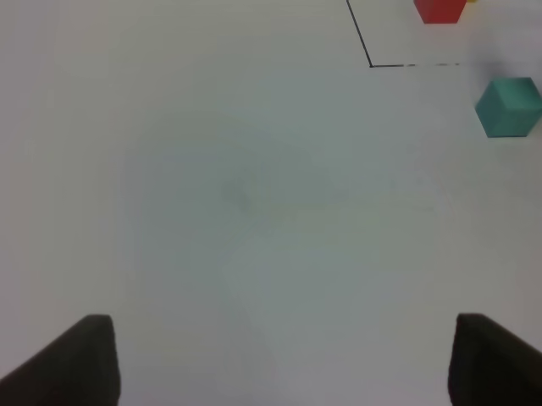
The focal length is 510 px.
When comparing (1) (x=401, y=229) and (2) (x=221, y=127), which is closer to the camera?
(1) (x=401, y=229)

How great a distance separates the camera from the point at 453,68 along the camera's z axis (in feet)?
1.704

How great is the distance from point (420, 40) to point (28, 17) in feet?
1.322

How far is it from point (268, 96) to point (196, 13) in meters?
0.140

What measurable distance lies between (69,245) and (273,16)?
324 millimetres

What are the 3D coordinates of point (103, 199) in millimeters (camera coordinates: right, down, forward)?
(-130, -1, 405)

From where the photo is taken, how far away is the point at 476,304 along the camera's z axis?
1.214 feet

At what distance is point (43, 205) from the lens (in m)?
0.398

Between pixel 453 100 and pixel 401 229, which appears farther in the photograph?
pixel 453 100

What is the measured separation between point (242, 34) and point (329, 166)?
0.614 feet

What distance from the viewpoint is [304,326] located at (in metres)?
0.353

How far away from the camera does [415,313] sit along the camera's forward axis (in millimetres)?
363

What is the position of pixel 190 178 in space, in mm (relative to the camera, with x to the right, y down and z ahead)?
(-65, -17, 421)

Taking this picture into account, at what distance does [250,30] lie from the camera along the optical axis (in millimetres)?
535

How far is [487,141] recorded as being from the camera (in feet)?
1.522

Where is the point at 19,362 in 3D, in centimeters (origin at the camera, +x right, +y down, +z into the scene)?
(-15.7, 10.2, 32.6)

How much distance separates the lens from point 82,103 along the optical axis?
463 mm

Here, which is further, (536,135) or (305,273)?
(536,135)

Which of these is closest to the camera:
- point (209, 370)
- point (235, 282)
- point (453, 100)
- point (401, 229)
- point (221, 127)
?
point (209, 370)

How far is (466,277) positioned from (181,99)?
28.5 cm

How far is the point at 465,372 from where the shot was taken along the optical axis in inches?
4.32

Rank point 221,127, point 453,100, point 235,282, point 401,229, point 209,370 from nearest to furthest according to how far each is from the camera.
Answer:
point 209,370 < point 235,282 < point 401,229 < point 221,127 < point 453,100

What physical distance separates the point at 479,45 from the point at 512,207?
209 mm
